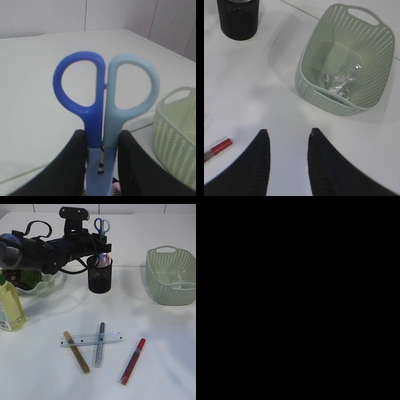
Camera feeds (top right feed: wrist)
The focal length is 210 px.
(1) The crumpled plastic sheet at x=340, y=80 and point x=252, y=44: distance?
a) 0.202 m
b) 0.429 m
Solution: a
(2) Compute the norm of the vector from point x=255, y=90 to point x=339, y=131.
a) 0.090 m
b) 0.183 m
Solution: b
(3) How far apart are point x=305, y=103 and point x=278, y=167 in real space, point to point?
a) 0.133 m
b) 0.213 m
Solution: a
